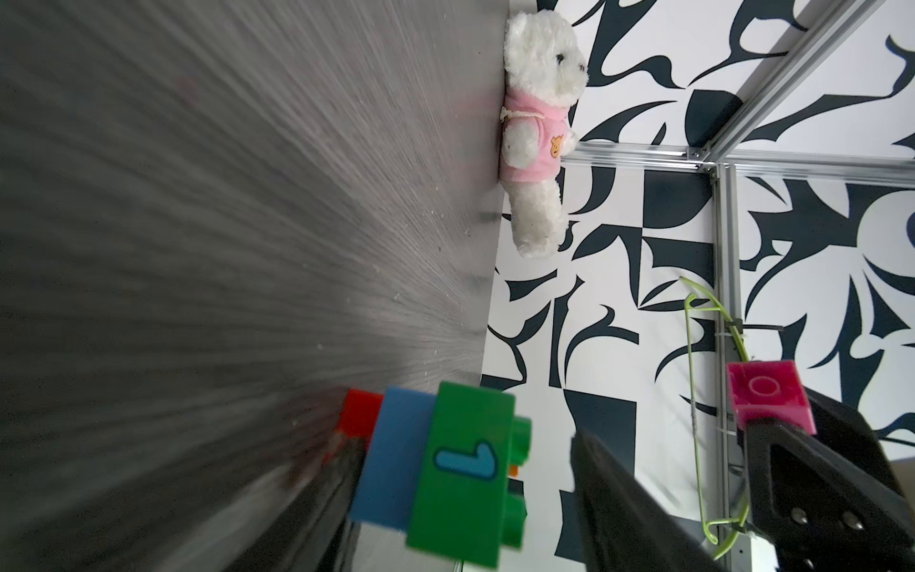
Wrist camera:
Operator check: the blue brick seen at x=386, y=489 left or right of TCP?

Left

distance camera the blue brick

About 8.0 centimeters

